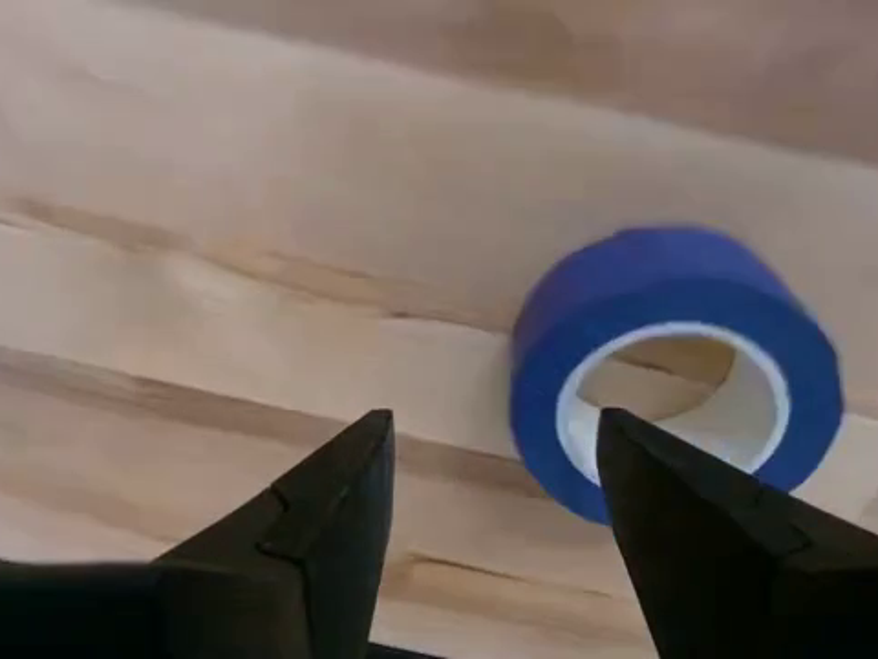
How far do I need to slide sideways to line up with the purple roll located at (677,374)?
About 4.3 centimetres to the right, I think.
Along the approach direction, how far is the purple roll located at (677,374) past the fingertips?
Close to 2.9 centimetres.
